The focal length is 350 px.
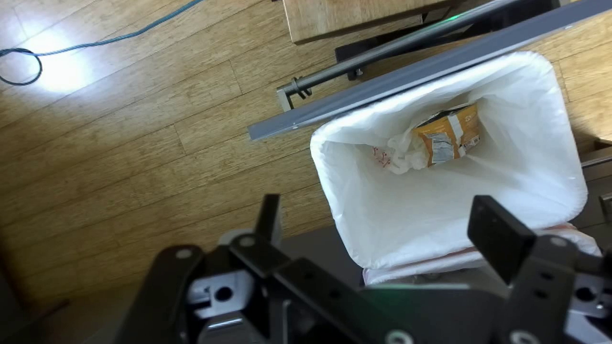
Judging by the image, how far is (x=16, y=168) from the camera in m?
1.578

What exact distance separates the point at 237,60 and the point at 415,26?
2.024 ft

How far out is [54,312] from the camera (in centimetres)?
162.4

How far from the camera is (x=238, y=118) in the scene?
4.299ft

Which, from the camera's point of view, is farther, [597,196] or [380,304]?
[597,196]

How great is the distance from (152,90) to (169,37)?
21.0 cm

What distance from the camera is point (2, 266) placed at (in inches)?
68.27

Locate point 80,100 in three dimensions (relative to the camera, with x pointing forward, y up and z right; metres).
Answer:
(1.426, 0.294, -0.924)

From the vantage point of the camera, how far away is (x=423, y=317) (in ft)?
0.282

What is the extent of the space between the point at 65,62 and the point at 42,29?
5.99 inches

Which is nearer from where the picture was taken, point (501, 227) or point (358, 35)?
point (501, 227)

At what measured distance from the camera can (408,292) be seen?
0.097 m

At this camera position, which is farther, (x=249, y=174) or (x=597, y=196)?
(x=249, y=174)

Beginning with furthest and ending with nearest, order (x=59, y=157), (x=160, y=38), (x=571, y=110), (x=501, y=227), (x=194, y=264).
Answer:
(x=59, y=157), (x=160, y=38), (x=571, y=110), (x=501, y=227), (x=194, y=264)

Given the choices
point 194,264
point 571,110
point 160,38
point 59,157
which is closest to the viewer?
point 194,264

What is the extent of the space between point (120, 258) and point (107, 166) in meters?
0.423

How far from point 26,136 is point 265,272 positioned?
1882mm

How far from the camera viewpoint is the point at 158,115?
1371 mm

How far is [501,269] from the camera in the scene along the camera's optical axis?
134mm

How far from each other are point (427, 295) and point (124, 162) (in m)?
1.574

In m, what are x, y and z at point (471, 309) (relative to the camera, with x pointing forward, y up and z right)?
(0.090, -0.035, 0.042)

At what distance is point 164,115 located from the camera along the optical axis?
1.365 meters

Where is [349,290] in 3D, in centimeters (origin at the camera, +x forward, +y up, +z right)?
(8.8, -3.0, 1.0)
